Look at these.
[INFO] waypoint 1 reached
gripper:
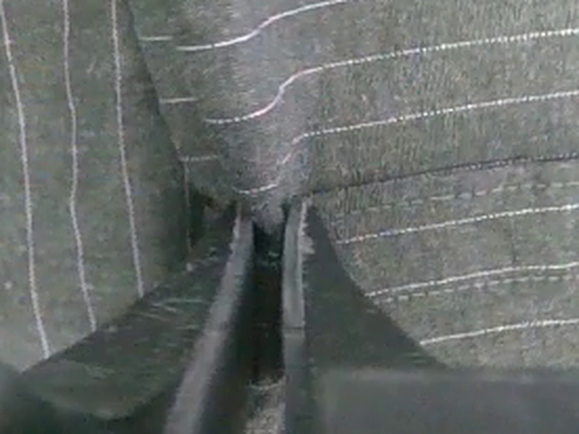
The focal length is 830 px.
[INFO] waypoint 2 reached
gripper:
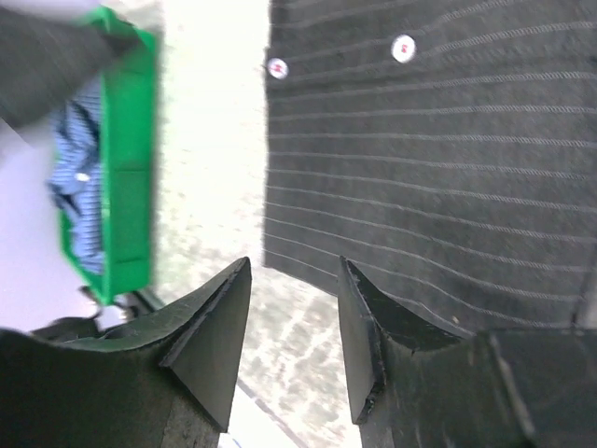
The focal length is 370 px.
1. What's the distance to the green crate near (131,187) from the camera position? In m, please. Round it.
0.47 meters
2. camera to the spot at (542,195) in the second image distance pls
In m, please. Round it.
0.16 meters
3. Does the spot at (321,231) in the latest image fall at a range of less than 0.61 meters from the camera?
yes
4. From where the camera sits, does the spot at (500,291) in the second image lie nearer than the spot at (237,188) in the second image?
yes
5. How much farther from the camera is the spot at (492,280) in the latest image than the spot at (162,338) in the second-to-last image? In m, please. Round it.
0.08 meters
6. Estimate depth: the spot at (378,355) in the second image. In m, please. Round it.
0.07 meters
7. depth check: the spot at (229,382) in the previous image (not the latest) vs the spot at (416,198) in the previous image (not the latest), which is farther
the spot at (416,198) in the previous image (not the latest)
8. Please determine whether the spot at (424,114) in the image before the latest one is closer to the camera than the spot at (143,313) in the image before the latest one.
no
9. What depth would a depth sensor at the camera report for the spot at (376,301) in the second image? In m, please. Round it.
0.10 meters
